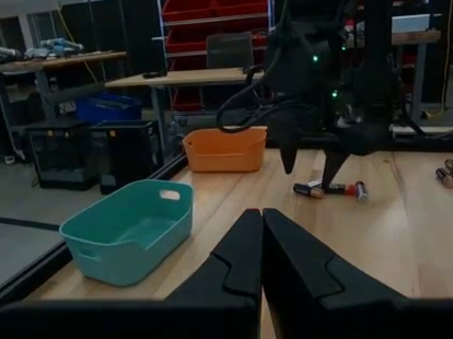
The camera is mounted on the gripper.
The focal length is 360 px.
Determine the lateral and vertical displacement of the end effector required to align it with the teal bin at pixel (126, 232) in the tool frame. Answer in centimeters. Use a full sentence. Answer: To line the gripper up with the teal bin at pixel (126, 232) in its own frame, it should move 14.5 centimeters to the left and 19.2 centimeters down.
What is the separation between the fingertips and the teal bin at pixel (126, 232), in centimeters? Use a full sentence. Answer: The teal bin at pixel (126, 232) lies roughly 39.6 centimeters from the fingertips.
